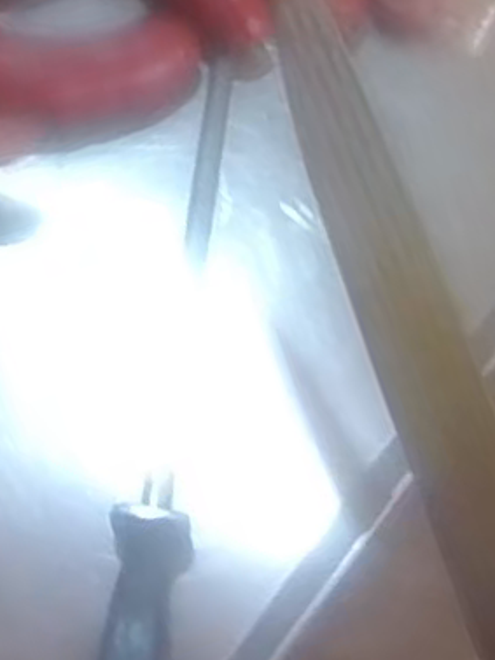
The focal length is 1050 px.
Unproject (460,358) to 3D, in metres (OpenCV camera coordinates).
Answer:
(0.072, 0.009, 0.369)

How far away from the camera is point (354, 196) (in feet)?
1.223

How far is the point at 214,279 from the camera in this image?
60.2 cm

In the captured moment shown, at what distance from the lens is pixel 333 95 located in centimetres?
36.3

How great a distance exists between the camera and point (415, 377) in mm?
379

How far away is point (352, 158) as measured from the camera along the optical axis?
368 mm

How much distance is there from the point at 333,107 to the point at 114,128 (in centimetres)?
23.7

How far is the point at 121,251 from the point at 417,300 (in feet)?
0.842

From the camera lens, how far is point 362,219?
374 millimetres

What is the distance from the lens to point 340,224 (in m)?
0.381

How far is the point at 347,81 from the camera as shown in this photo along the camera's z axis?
35.9 centimetres

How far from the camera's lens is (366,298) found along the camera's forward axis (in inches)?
15.13

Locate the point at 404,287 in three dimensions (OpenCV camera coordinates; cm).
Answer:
(5.4, -1.5, 37.1)

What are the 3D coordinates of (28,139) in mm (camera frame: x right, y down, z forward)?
(-120, -104, 563)
